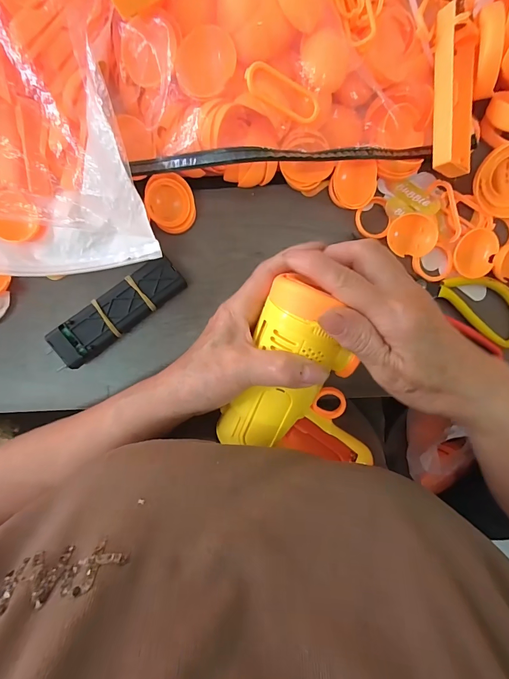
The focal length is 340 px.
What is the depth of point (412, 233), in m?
0.289
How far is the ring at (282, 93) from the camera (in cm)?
23.0
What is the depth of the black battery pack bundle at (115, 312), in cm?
27.2
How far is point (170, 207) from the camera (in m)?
0.267
